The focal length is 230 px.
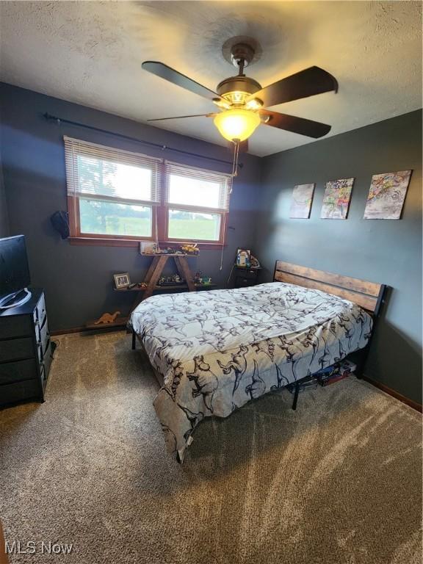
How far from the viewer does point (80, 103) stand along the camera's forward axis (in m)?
2.49

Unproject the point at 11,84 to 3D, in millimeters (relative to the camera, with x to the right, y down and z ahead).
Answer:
(-1922, -1901, 2213)

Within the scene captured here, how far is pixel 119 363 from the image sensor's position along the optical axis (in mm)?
2449

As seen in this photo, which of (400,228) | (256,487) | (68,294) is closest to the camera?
(256,487)

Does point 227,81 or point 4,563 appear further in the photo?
point 227,81

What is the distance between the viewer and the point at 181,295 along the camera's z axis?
8.76ft

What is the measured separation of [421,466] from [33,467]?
2539 mm

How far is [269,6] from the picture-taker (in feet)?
3.98

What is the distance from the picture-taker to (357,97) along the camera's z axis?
1.97 meters

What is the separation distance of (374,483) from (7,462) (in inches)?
89.9

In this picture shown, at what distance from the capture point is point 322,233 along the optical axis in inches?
116

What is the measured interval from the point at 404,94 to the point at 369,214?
1.01m

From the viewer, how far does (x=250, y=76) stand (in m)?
1.83

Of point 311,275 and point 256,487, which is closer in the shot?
point 256,487

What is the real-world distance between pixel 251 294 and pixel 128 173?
2190mm

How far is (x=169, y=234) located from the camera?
336 cm

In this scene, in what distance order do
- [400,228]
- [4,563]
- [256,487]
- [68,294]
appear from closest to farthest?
[4,563] → [256,487] → [400,228] → [68,294]

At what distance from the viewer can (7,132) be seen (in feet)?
7.52

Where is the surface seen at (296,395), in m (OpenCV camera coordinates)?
(0.72, 0.97, 1.96)

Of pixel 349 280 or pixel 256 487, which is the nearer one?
pixel 256 487

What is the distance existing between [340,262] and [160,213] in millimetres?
2407

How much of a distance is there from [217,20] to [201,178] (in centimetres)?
208

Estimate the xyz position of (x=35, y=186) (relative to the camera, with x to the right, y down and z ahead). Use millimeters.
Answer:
(-1901, -1036, 2490)
